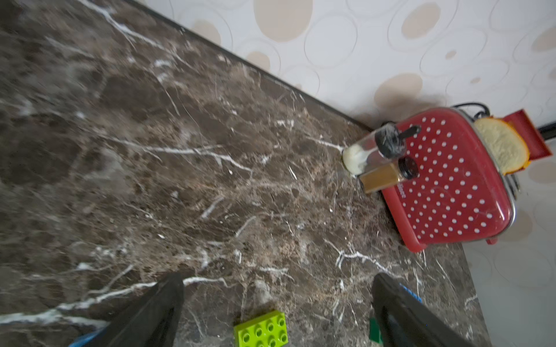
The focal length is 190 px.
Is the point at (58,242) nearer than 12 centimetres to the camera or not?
No

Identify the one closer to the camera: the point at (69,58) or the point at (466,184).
The point at (69,58)

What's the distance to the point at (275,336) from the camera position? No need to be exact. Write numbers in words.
Twenty-four centimetres

